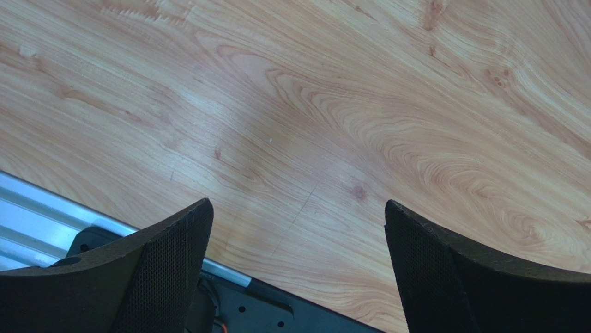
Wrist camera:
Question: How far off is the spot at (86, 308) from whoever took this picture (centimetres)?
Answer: 6.2 centimetres or so.

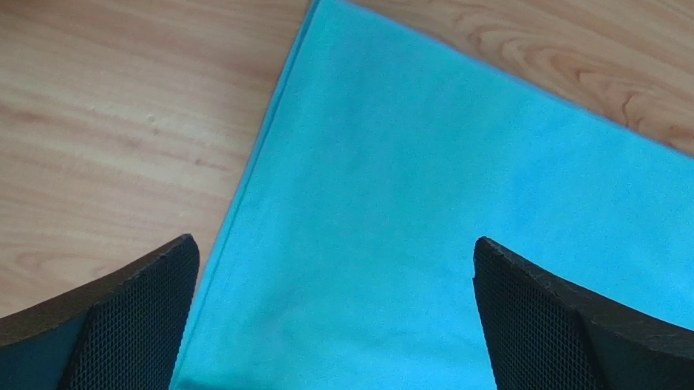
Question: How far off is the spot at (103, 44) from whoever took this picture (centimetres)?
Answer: 25.3 centimetres or so.

